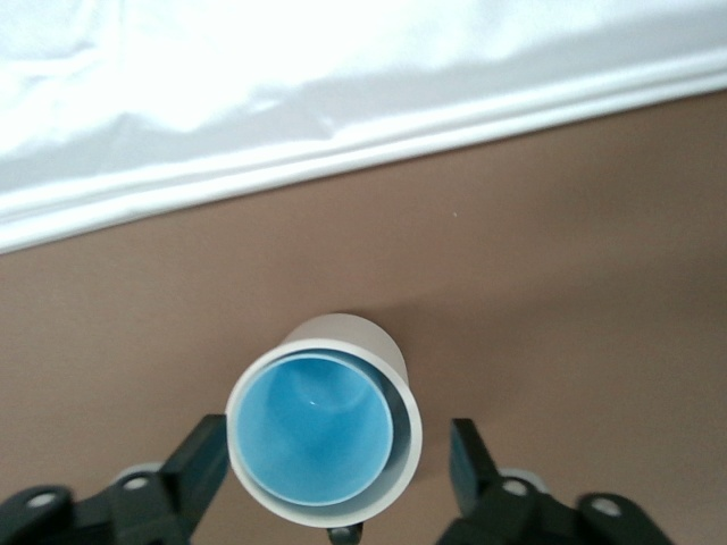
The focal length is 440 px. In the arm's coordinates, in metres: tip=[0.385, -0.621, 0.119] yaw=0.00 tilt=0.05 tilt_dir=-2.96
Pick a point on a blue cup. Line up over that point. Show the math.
Blue cup: pixel (310, 427)
Spot straight below the gripper: (359, 355)
Offset right in the picture ~ -0.030 m
Offset up in the picture ~ -0.038 m
Picture right, in the arm's axes = (cos(yaw), sin(yaw)) = (cos(0.00), sin(0.00)) = (1.000, 0.000)
Picture up, in the arm's axes = (-sin(yaw), cos(yaw)) = (0.000, 1.000)
Move = offset right * picture right + offset up * picture up = -0.030 * (1.000, 0.000) + (-0.038) * (0.000, 1.000) = (-0.030, -0.038) m
Goal = tip + move = (0.385, -0.621) + (-0.030, -0.038) = (0.355, -0.659) m
Length of the move = sqrt((-0.030)**2 + (-0.038)**2) = 0.048 m
Already lined up (within 0.02 m)? 0.048 >= 0.02, so no
